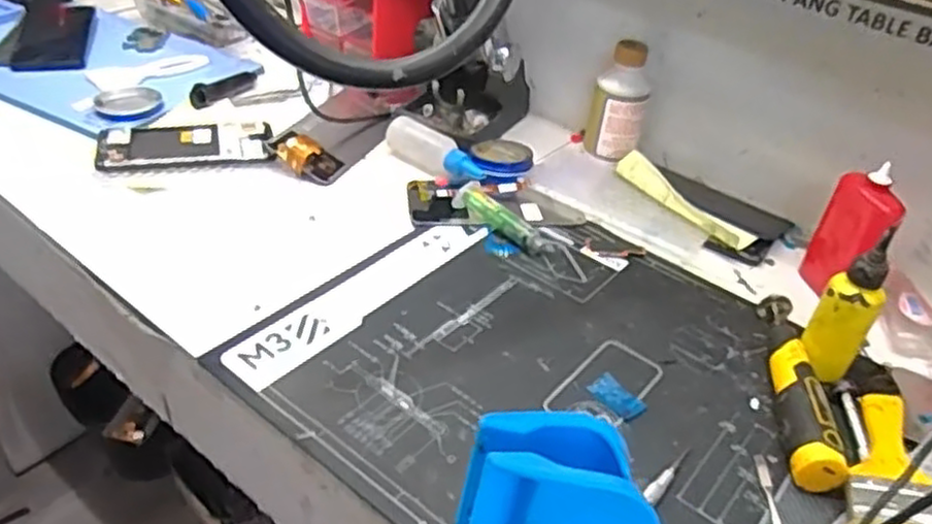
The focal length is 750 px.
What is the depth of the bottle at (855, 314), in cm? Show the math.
Edge pixels: (896, 226), (816, 375)
Actual size across the line of sight ≈ 11.4 cm
Apparent size = √((896 - 816)² + (375 - 226)²) = 169 px
Depth = focal length × actual size / apparent size = 750 × 11.4 / 169 = 50.6 cm
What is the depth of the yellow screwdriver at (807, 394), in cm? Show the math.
Edge pixels: (773, 294), (826, 492)
Actual size across the line of sight ≈ 14.0 cm
Apparent size = √((826 - 773)² + (492 - 294)²) = 205 px
Depth = focal length × actual size / apparent size = 750 × 14.0 / 205 = 51.2 cm
